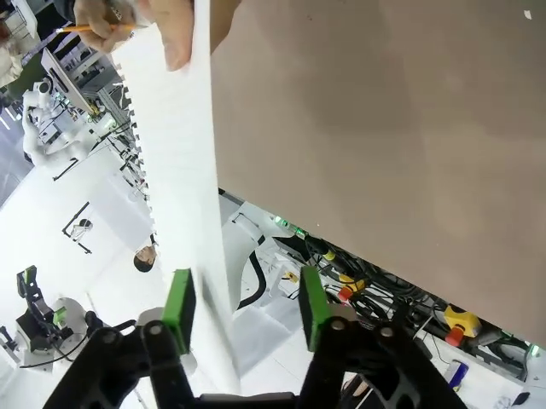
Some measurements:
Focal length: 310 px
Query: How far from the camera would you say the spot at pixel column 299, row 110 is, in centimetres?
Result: Maybe 30.5 cm.
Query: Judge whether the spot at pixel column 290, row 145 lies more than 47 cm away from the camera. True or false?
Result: False.
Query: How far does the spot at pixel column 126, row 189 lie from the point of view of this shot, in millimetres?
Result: It's roughly 2348 mm from the lens.
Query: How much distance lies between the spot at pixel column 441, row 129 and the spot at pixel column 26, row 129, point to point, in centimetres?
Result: About 222.8 cm, straight-line.
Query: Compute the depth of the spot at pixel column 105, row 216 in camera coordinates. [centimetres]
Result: I'd say 231.1 cm.
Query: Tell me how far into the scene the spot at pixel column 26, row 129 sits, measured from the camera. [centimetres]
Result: Depth: 150.9 cm.
